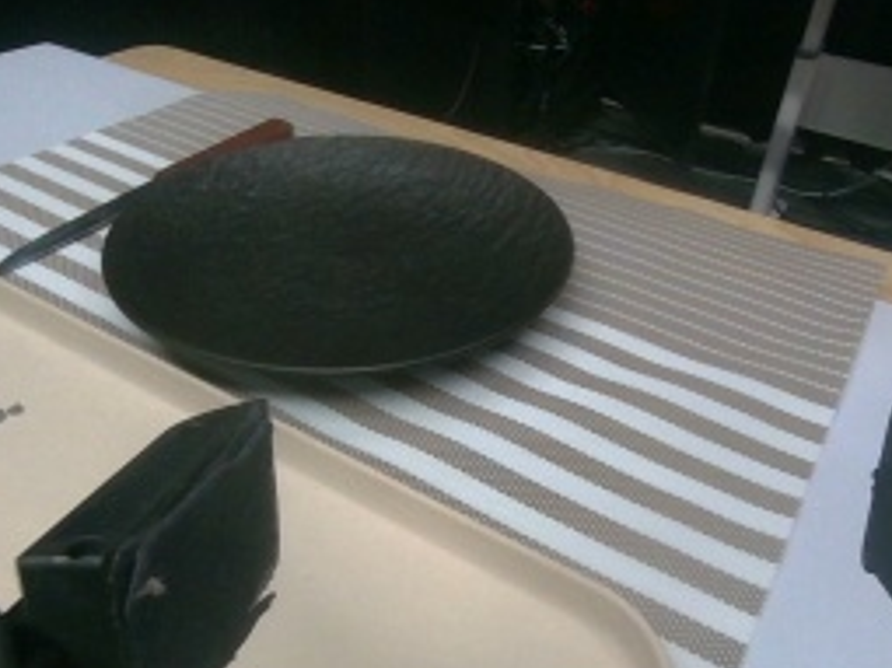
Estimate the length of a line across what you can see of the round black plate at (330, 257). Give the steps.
Real span ≈ 20.3 cm
Edges: (103, 255), (571, 255)
Apparent span = 571 − 103 = 468 px
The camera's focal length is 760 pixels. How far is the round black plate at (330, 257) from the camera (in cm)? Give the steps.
Depth = focal length × real span / apparent span = 760 × 20.3 / 468 = 33.0 cm
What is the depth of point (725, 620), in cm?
23.2
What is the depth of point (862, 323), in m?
0.36
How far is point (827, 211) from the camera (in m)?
1.84
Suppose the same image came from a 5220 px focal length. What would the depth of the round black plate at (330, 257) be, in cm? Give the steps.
Depth = focal length × real span / apparent span = 5220 × 20.3 / 468 = 226.4 cm
